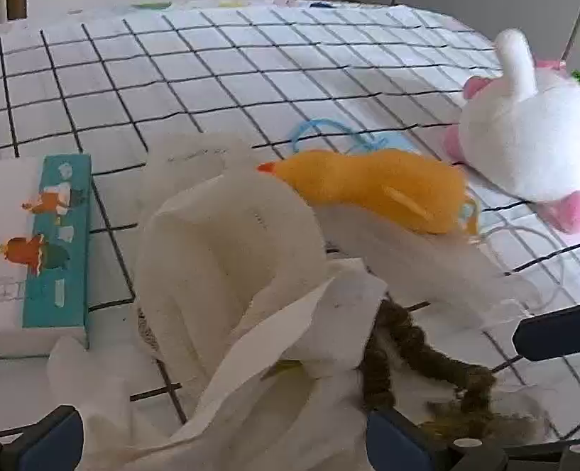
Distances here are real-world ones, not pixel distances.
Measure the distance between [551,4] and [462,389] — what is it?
2141 mm

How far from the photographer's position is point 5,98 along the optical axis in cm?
32.4

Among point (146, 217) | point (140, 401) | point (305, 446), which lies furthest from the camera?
point (146, 217)

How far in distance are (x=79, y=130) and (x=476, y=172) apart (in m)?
0.267

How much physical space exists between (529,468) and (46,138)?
1.007 feet

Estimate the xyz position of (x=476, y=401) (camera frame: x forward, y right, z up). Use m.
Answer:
(0.189, 0.073, -0.062)

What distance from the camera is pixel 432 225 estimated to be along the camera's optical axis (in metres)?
0.262

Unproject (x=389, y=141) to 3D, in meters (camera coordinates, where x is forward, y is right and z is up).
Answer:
(0.362, 0.069, 0.066)

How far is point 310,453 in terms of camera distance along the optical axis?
170 millimetres

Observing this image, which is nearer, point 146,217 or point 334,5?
point 146,217

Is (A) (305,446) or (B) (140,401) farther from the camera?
(B) (140,401)

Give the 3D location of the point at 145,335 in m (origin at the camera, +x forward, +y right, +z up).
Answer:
(0.207, -0.058, -0.040)

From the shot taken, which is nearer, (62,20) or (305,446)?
(305,446)

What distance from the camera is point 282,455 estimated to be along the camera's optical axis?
164mm

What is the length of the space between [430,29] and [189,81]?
1.105 feet

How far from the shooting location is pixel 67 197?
0.766 feet

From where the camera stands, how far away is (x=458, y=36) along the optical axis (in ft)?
1.914

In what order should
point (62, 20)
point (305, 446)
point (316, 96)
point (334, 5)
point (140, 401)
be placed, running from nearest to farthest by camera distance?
point (305, 446) < point (140, 401) < point (316, 96) < point (62, 20) < point (334, 5)

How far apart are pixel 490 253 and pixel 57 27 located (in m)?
0.397

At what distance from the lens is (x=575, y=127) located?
0.993 feet

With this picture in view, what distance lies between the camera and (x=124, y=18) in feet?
1.465

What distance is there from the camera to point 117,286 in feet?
0.747
